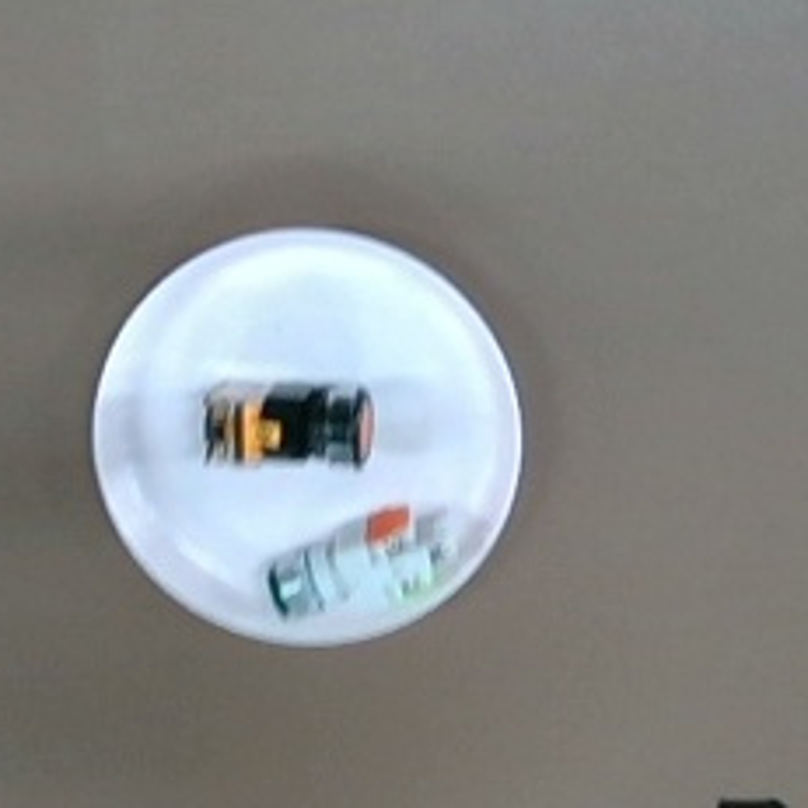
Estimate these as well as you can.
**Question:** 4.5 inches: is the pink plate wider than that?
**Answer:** yes

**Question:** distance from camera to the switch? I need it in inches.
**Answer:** That's 22.5 inches.

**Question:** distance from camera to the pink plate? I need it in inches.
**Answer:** Depth: 23.7 inches.

